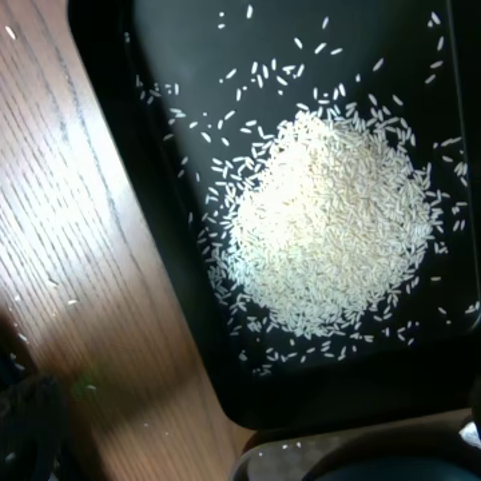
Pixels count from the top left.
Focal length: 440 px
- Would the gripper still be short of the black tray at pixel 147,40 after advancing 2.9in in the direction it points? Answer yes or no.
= Yes
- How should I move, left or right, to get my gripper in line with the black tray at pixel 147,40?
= left
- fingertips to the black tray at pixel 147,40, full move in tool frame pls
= Left: 2.4in, up: 2.6in and forward: 7.0in
